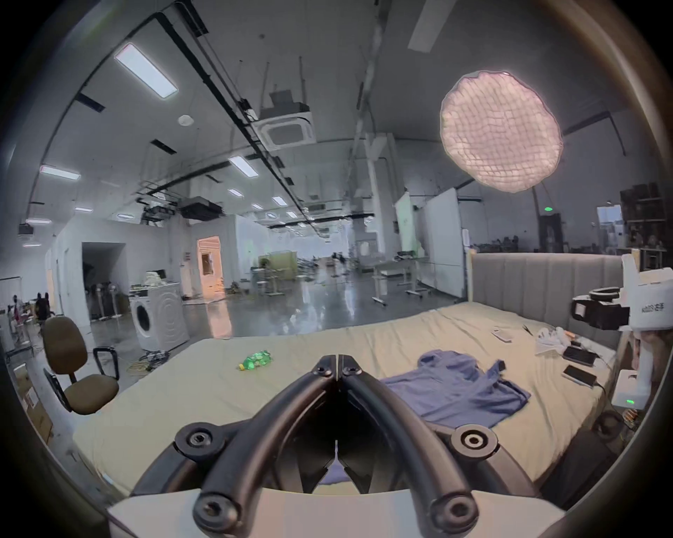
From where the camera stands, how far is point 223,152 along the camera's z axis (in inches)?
212.58

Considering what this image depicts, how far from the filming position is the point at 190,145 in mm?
4477

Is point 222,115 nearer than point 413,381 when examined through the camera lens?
No

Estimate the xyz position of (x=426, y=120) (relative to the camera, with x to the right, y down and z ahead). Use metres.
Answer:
(3.018, -5.042, 5.038)

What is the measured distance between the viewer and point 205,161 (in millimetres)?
5490

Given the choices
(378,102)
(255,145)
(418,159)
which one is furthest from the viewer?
(418,159)

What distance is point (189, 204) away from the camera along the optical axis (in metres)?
5.42

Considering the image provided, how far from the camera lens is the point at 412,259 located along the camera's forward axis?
356.2cm

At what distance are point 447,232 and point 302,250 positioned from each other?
19.431 ft

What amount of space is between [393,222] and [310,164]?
4317 mm

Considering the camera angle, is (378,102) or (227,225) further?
(227,225)

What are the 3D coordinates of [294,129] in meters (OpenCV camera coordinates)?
(-0.744, -2.512, 2.937)

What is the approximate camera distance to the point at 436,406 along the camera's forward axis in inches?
16.93

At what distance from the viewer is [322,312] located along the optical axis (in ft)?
11.47

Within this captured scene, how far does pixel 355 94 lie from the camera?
4032 mm

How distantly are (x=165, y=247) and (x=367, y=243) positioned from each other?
8.05m

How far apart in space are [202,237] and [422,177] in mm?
9397

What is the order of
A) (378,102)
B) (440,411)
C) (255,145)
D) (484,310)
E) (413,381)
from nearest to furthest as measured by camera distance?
(440,411), (413,381), (484,310), (255,145), (378,102)

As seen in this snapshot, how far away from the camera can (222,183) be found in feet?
22.54

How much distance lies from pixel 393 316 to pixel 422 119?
21.261 feet

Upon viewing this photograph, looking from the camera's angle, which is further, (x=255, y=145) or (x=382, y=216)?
(x=382, y=216)

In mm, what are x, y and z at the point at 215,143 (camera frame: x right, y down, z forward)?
(-3929, -4089, 4812)

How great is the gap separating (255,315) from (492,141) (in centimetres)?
431.6
